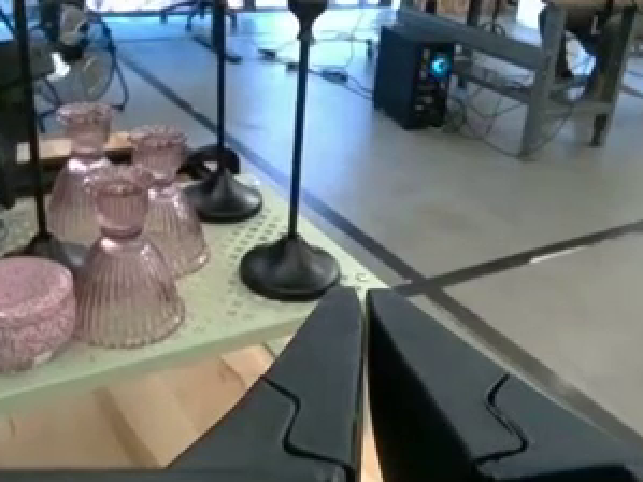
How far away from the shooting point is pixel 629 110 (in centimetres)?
428.6

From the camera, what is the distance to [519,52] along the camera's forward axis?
344.5 cm

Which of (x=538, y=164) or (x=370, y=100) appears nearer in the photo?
(x=538, y=164)

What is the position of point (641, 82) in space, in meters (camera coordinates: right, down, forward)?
(2.203, -1.090, 4.774)

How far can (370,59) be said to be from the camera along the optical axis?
4832 mm

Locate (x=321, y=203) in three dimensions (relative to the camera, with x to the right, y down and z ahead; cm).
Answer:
(-0.1, -15.8, 288.0)

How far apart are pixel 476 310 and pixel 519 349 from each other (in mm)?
216

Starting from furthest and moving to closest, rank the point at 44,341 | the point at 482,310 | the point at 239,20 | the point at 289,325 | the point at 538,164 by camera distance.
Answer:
the point at 239,20 → the point at 538,164 → the point at 482,310 → the point at 289,325 → the point at 44,341

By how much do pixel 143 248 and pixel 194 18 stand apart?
522.4 cm

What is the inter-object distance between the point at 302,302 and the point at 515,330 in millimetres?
1850

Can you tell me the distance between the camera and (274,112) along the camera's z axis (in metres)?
3.85

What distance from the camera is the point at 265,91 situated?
417.4cm

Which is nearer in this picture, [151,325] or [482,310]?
[151,325]

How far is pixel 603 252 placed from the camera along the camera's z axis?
8.765ft

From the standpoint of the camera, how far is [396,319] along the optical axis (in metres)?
0.09

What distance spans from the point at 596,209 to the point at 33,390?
2989 millimetres

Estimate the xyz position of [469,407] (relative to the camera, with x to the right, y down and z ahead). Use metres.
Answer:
(0.014, 0.016, 0.069)

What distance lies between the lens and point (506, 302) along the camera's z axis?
7.643 ft

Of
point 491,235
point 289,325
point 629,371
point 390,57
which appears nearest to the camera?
point 289,325

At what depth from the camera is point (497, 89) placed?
3.59 meters

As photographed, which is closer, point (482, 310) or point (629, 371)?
point (629, 371)

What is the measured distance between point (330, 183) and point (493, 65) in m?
1.34

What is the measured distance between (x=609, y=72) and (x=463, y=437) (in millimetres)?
3882
